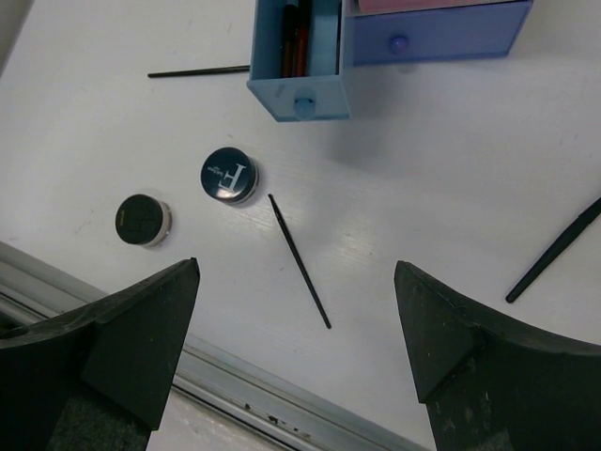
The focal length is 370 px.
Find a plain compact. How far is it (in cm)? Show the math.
Position in the image: (142, 220)
Opposite edges: (116, 212), (169, 230)
Size in pixels = sqrt((169 - 116)^2 + (230 - 212)^2) = 56 px
Real size: about 6.8 cm
Depth = focal length * real size / size in pixels = 370 * 6.8 / 56 = 44.9 cm
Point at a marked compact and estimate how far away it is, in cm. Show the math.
Position in the image: (229, 174)
Opposite edges: (202, 166), (257, 184)
Size in pixels = sqrt((257 - 202)^2 + (184 - 166)^2) = 58 px
Real size: about 6.8 cm
Depth = focal length * real size / size in pixels = 370 * 6.8 / 58 = 43.4 cm
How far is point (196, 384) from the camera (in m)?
0.430
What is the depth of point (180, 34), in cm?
50.4
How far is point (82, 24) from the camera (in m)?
0.554
